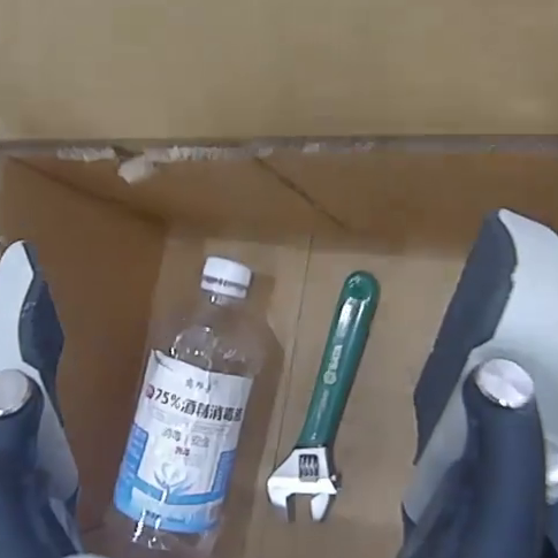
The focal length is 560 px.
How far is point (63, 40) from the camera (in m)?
0.206
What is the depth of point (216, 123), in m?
0.214
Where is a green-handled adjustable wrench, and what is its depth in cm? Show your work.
Pixel: (323, 391)
Edges: (290, 518), (379, 288)
Size in pixels = √((379 - 290)² + (518 - 288)²) = 247 px
Physical size ≈ 14.9 cm
Distance from the camera = focal length · physical size / size in pixels = 560 · 14.9 / 247 = 33.8 cm
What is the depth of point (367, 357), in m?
0.331
